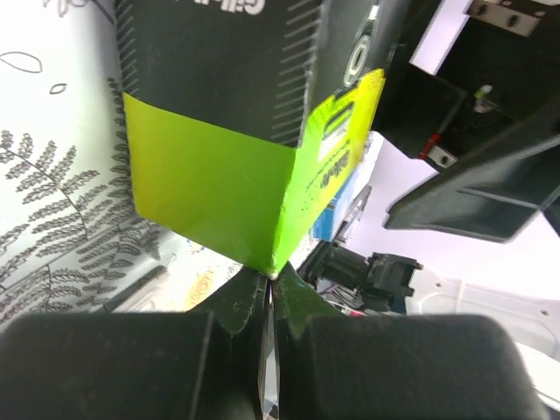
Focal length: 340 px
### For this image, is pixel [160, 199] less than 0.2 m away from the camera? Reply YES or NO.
YES

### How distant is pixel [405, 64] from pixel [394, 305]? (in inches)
15.3 in

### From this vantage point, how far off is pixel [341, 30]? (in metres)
0.080 m

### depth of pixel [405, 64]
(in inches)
8.6 in

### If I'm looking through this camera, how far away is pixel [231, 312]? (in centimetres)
7.8 cm

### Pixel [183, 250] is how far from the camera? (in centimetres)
16.2 cm

